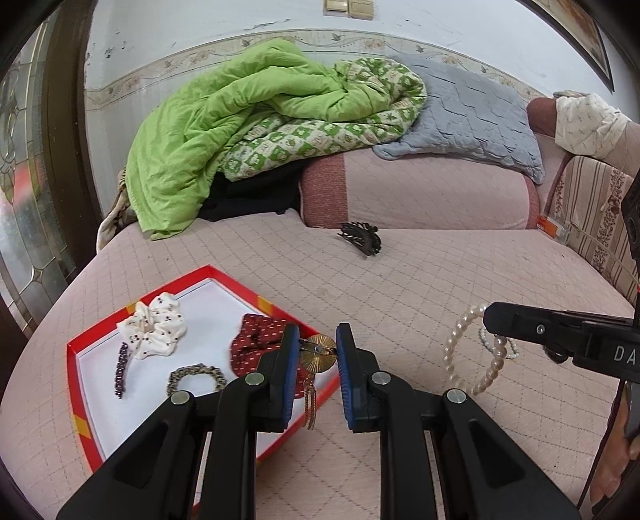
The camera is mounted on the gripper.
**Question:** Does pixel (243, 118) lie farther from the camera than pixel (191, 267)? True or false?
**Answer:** True

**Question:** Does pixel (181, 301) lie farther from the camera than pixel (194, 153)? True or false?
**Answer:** False

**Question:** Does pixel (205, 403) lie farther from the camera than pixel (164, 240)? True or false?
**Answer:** False

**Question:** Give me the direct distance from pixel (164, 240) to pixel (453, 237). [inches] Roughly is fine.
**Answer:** I'd say 26 inches.

